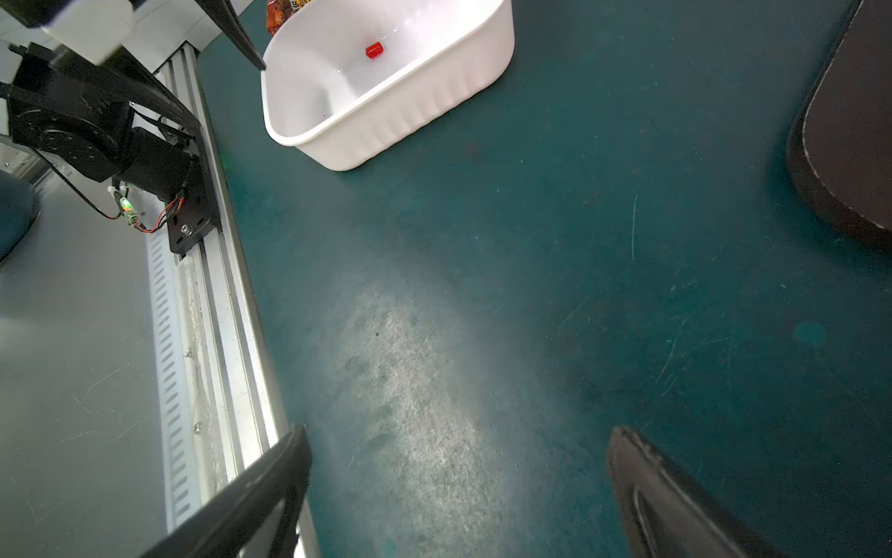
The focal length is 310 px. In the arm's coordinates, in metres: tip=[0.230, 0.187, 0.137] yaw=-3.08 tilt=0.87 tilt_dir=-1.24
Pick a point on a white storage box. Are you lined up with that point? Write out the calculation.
White storage box: pixel (332, 78)
Spot straight below the gripper: (512, 423)
Error right in the image: about -0.182 m
Error up in the image: about 0.336 m
Image right, in the arm's axes = (cos(yaw), sin(yaw)) = (cos(-3.08), sin(-3.08)) = (-0.998, -0.062)
Image up, in the arm's axes = (-sin(yaw), cos(yaw)) = (0.062, -0.998)
Move = error right * image right + error up * image up = -0.182 * (-0.998, -0.062) + 0.336 * (0.062, -0.998) = (0.202, -0.324) m
Goal = tip + move = (0.230, 0.187) + (0.202, -0.324) = (0.432, -0.137) m
Distance to move = sqrt(0.202^2 + (-0.324)^2) = 0.382 m
Lined up (within 0.02 m)? 0.382 >= 0.02, so no
